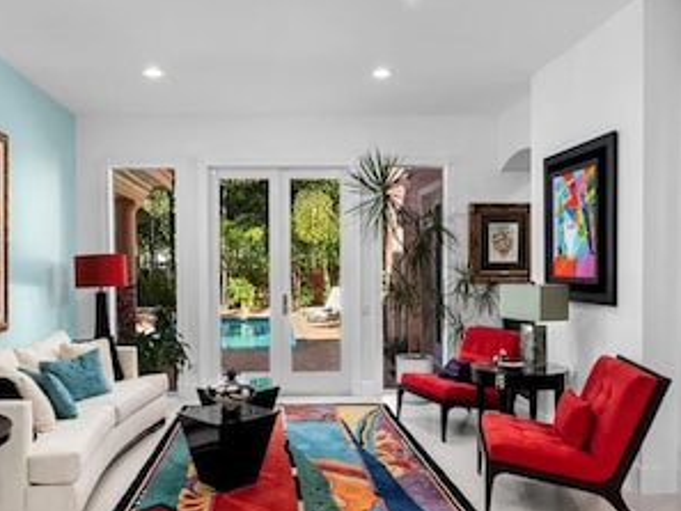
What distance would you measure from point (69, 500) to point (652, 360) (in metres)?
3.25

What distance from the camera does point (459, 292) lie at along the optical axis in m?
6.20

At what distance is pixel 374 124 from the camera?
6.37 m

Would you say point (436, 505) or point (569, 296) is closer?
point (436, 505)

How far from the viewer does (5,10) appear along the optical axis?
3572 mm

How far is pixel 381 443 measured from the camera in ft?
15.1

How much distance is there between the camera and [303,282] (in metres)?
6.40

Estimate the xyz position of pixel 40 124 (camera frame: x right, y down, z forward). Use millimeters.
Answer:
(-2612, -1123, 5173)

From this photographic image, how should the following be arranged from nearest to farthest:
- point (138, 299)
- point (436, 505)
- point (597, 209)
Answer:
point (436, 505) < point (597, 209) < point (138, 299)

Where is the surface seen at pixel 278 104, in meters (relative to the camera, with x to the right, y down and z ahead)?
(-0.60, -1.40, 5.80)

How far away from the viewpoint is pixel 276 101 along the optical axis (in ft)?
18.7

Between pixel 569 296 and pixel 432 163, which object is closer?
pixel 569 296

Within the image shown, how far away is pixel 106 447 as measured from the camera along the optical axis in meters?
3.65

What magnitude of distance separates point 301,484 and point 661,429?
2131mm

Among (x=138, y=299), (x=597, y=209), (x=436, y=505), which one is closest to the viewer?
(x=436, y=505)

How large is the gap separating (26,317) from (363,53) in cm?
337

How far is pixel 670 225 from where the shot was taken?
371cm

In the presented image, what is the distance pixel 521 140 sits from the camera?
5913 millimetres

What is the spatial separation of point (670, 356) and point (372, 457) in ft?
6.38

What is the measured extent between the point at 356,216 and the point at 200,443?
3399mm

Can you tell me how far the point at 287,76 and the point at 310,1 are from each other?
1.41 metres

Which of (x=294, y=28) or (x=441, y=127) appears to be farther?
(x=441, y=127)

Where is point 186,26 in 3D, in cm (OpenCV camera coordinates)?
(-99, -144, 388)
